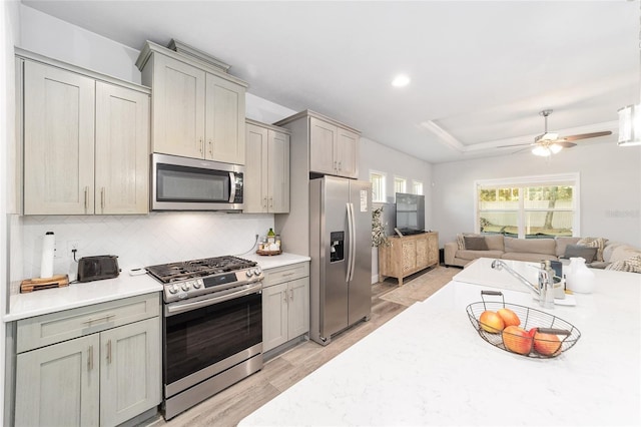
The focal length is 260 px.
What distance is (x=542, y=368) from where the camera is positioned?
0.81m

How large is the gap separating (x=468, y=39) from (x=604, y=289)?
6.58 feet

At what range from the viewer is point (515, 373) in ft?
2.57

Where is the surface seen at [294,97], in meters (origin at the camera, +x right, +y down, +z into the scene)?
(-0.30, -1.36, 3.02)

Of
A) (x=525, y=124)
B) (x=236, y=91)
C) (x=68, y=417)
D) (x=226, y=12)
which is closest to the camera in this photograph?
(x=68, y=417)

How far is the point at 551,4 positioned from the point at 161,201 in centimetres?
304

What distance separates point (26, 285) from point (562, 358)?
8.83 ft

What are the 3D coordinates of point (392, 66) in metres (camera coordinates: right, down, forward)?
(0.67, -1.37, 2.39)

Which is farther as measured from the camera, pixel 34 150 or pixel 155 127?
pixel 155 127

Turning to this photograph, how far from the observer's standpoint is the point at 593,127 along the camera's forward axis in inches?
164

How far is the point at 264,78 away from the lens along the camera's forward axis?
2598 mm

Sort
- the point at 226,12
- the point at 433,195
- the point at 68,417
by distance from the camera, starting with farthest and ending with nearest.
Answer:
the point at 433,195 > the point at 226,12 > the point at 68,417

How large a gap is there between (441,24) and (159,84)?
2139 millimetres

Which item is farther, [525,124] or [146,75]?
[525,124]

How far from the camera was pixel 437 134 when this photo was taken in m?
4.57

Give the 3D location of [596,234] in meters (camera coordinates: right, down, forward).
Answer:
(5.55, 0.41, 5.16)

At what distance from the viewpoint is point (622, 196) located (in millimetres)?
4902

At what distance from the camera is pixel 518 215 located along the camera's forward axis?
6172 mm

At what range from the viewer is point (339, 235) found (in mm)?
2873

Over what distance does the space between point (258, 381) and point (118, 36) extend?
9.74ft

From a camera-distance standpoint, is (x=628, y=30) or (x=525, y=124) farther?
(x=525, y=124)

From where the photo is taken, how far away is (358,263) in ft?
10.1

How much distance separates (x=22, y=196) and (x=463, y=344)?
240cm
